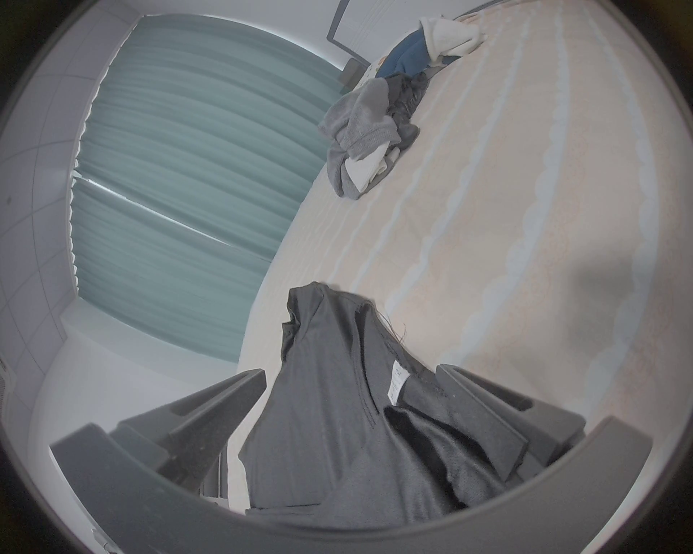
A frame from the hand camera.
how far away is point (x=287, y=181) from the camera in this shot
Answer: I'd say 53.5 inches.
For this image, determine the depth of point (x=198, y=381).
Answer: Close to 71.1 inches.
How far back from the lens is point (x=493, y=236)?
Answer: Its depth is about 4.5 inches.
